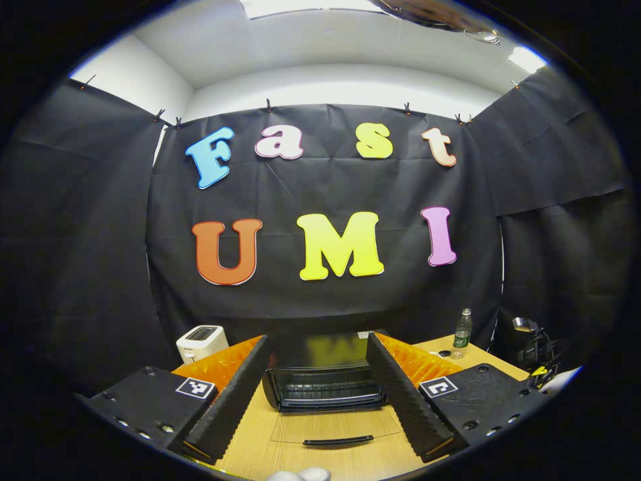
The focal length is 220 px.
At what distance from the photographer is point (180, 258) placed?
0.751m

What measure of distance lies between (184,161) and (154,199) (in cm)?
25.2

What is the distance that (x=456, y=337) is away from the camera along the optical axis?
20.31 inches

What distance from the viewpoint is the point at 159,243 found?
74.0cm

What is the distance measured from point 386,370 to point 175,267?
920 mm

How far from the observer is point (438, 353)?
0.569 m

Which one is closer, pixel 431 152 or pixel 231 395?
pixel 231 395

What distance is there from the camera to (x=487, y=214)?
84.6 centimetres

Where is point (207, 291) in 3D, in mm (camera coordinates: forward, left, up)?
(745, 451, -229)

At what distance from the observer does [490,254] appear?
2.707ft

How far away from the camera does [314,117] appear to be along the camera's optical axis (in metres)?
0.891

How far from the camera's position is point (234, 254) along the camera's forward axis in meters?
0.784

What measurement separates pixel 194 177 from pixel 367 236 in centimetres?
81.9

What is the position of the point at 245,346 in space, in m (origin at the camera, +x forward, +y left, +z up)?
(0.117, 0.049, -0.078)

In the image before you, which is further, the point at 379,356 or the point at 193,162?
the point at 193,162

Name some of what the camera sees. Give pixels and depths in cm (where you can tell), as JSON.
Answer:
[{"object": "wooden table", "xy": [336, 457]}, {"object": "plastic bottle", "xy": [462, 333], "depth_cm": 49.9}, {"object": "white toaster", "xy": [201, 342], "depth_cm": 48.9}, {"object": "oven", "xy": [323, 381], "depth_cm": 45.9}]

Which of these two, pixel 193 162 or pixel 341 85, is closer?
pixel 193 162

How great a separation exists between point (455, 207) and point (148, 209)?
142.1 cm
